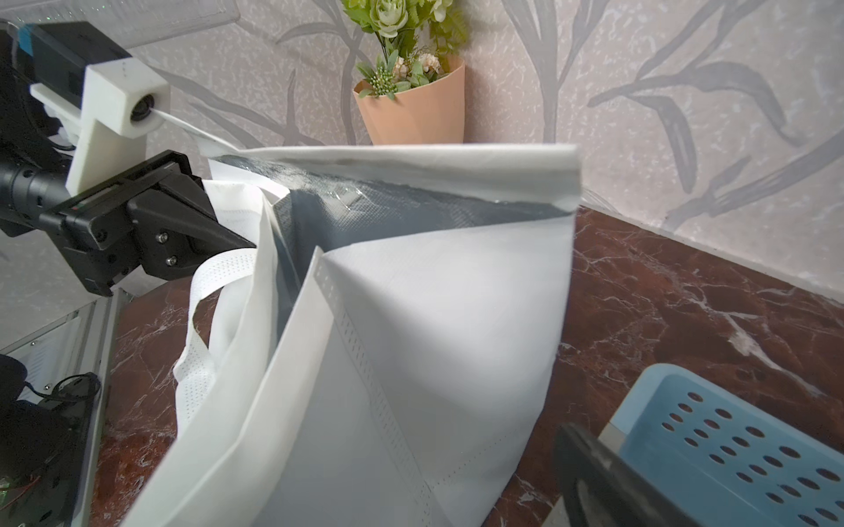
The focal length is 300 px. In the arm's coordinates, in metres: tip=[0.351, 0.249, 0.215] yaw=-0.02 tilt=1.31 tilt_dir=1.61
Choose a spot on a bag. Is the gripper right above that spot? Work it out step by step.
Bag: at (458, 302)
Spot straight below the gripper: below the picture
Error right in the picture: about 0.020 m
Error up in the picture: about 0.030 m
Picture right, in the arm's axes = (cos(yaw), sin(yaw)) = (cos(-0.02), sin(-0.02)) = (1.000, -0.020)
Picture up, in the arm's axes = (-sin(yaw), cos(yaw)) = (0.020, 1.000)
Move = error right * picture right + error up * picture up = 0.020 * (1.000, -0.020) + 0.030 * (0.020, 1.000) = (0.021, 0.030) m
Target = tip + move = (0.351, 0.249) + (0.021, 0.030) = (0.372, 0.279) m
Length of the move = sqrt(0.021^2 + 0.030^2) = 0.037 m
Lined up (within 0.02 m)? 0.037 >= 0.02, so no
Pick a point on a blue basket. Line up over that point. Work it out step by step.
Blue basket: at (743, 471)
Spot straight below the gripper: below the picture
Error right in the picture: about 0.194 m
Error up in the picture: about 0.029 m
Picture right, in the arm's axes = (cos(yaw), sin(yaw)) = (cos(-0.02), sin(-0.02)) = (1.000, -0.020)
Picture up, in the arm's axes = (-sin(yaw), cos(yaw)) = (0.020, 1.000)
Move = error right * picture right + error up * picture up = 0.194 * (1.000, -0.020) + 0.029 * (0.020, 1.000) = (0.195, 0.025) m
Target = tip + move = (0.351, 0.249) + (0.195, 0.025) = (0.546, 0.274) m
Length of the move = sqrt(0.195^2 + 0.025^2) = 0.197 m
Lined up to begin with (within 0.02 m)? 0.197 >= 0.02, so no
